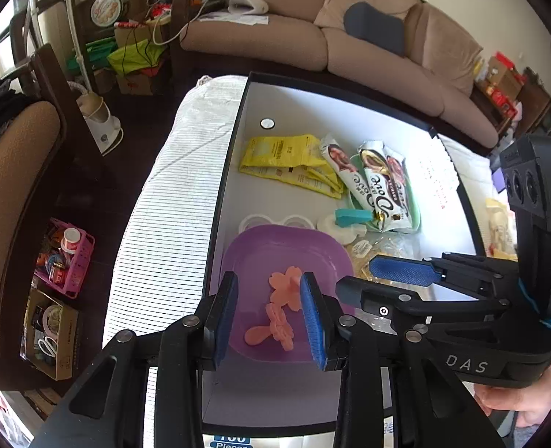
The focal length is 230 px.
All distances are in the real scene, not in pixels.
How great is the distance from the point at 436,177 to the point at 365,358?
12.13 inches

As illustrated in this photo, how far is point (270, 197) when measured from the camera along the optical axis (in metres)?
0.283

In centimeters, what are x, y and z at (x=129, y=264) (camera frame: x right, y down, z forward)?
(-16.6, 4.7, 21.7)

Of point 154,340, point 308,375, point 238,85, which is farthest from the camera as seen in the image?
point 238,85

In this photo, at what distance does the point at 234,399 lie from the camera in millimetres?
171

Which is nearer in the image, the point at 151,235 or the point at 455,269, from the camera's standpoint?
the point at 455,269

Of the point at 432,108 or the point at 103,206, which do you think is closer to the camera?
the point at 103,206

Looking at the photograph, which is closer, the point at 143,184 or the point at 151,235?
the point at 151,235

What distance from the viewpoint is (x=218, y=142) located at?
12.34 inches

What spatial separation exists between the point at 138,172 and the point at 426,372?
92.4 cm

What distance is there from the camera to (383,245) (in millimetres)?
262

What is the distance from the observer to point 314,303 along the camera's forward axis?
0.094m

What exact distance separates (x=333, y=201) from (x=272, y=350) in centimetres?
20.5

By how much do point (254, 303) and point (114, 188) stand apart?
2.569 feet

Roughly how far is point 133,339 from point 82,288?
0.720m

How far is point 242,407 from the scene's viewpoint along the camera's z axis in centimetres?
16.8

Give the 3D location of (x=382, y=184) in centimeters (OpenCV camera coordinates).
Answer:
(14.8, -5.4, 28.3)

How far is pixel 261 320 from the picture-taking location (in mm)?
191

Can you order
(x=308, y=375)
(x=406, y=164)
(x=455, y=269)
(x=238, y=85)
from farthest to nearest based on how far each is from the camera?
(x=238, y=85), (x=406, y=164), (x=308, y=375), (x=455, y=269)

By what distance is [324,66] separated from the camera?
73.5 centimetres

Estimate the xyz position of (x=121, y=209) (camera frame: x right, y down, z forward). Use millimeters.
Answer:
(-537, -47, 655)

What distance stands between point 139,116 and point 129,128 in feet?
0.295

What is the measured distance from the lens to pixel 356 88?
79.9 cm
